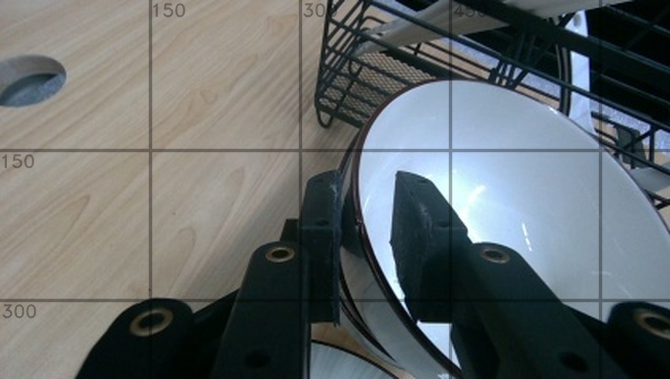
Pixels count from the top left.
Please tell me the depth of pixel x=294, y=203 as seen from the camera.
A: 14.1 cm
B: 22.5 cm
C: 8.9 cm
B: 22.5 cm

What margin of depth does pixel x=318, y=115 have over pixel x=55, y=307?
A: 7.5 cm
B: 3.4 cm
A: 7.5 cm

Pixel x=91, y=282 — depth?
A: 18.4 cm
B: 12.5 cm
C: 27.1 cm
A: 18.4 cm

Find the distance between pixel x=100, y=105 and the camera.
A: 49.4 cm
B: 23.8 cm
B: 23.8 cm

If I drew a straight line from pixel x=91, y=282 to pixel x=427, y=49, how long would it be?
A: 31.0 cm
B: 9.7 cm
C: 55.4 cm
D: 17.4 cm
A: 31.0 cm

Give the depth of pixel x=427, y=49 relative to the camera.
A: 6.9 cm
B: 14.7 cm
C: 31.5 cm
C: 31.5 cm

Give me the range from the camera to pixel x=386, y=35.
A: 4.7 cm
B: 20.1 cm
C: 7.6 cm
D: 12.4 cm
B: 20.1 cm

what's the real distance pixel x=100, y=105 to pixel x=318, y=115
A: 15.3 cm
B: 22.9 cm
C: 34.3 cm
A: 15.3 cm

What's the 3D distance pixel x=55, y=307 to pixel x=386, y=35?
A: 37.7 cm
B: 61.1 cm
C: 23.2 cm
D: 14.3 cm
C: 23.2 cm

